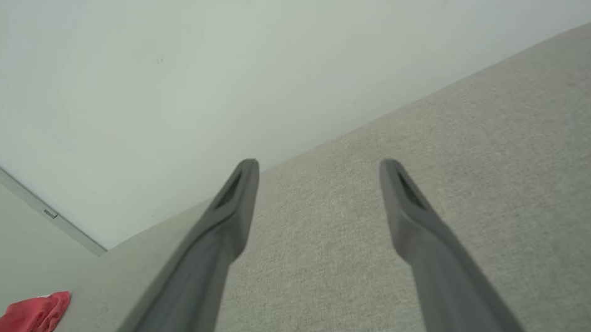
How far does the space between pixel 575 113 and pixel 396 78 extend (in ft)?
1.220

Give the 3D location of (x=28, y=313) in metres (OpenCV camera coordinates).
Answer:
(-0.442, 0.245, 0.518)

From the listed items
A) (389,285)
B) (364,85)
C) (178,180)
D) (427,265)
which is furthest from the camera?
(178,180)

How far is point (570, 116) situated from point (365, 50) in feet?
1.268

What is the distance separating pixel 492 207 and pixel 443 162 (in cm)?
7.3

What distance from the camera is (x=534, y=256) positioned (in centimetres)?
18.2

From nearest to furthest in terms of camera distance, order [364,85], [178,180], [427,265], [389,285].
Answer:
[427,265] → [389,285] → [364,85] → [178,180]

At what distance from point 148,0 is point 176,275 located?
666mm

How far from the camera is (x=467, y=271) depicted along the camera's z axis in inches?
2.57

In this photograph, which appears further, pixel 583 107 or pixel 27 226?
pixel 27 226

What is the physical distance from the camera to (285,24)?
1.846 ft

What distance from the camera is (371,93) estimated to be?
613 millimetres

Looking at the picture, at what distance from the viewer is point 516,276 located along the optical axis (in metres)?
0.181

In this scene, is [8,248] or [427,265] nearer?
[427,265]

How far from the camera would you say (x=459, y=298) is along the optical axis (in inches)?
2.43

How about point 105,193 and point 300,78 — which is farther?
point 105,193

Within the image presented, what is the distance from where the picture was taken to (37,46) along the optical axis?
0.668m

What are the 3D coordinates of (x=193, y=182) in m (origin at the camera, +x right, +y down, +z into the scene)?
(-0.268, 0.041, 0.823)

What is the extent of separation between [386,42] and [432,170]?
1.189 ft

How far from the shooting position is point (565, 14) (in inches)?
18.76

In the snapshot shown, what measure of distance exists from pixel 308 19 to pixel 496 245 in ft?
1.622

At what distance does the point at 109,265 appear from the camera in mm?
599

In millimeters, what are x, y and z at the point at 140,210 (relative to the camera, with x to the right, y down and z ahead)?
(-451, 127, 917)
